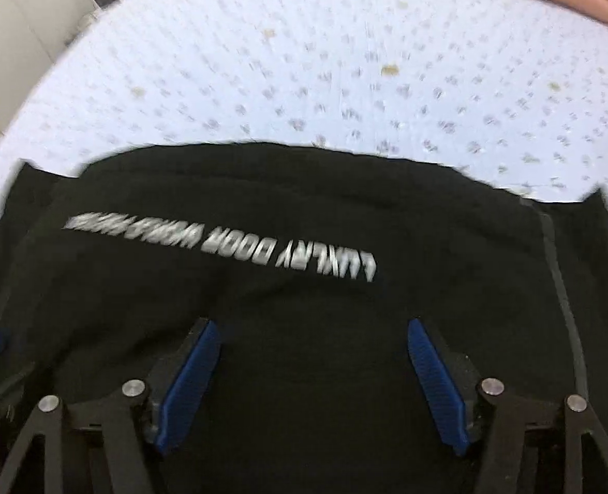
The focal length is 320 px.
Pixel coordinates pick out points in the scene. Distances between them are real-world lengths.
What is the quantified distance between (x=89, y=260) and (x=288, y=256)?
10.6 centimetres

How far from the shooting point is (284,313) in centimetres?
13.4

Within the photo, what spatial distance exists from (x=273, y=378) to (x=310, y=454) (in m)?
0.03

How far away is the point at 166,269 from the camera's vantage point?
5.49 inches

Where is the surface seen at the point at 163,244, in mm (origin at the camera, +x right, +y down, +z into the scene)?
(-70, -1, 147)

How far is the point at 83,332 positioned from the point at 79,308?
0.042ft

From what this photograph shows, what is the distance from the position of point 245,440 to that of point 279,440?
1.3 centimetres

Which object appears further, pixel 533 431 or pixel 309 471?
pixel 309 471

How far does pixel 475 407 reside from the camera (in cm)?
6.5

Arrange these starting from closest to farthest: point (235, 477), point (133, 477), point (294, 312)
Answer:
point (133, 477), point (235, 477), point (294, 312)

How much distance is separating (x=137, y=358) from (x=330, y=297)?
9.2cm

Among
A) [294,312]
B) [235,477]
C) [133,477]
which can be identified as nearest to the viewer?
[133,477]

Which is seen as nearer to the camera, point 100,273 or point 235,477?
point 235,477

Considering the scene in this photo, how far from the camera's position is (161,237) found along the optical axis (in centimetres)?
14.9

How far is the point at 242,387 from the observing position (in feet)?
0.38

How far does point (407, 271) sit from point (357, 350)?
49 millimetres

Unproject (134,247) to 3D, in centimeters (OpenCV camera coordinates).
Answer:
(-8.7, 0.0, 14.5)

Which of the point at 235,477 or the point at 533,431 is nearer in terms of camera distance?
the point at 533,431

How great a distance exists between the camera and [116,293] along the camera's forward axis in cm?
13.1

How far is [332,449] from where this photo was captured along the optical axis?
0.10m

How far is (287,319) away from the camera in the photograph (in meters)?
0.13

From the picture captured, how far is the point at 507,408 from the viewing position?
6.1cm

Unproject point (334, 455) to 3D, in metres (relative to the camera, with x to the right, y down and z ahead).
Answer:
(0.011, 0.078, 0.099)
